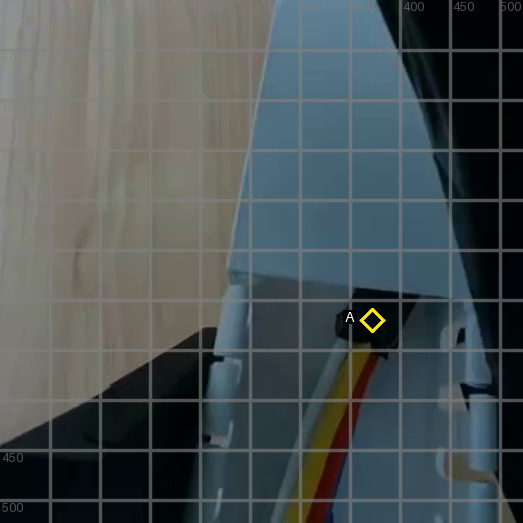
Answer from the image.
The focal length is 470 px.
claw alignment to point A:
right 6 millimetres, up 5 millimetres
